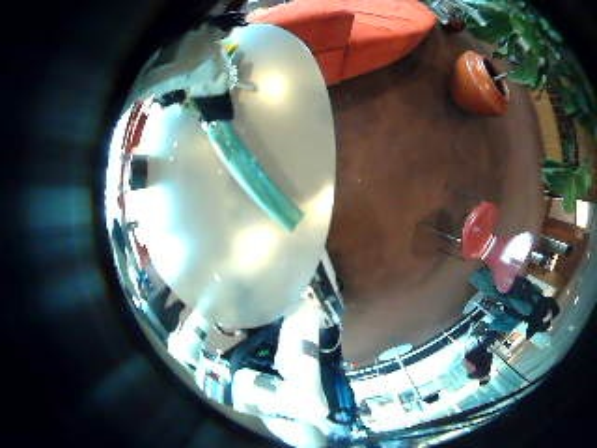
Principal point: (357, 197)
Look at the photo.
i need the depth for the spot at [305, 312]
approximately 285 millimeters

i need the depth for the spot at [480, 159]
approximately 1219 millimeters

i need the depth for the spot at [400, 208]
approximately 1120 millimeters

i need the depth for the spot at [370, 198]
approximately 1065 millimeters

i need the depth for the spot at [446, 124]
approximately 1091 millimeters

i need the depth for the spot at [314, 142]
approximately 212 millimeters

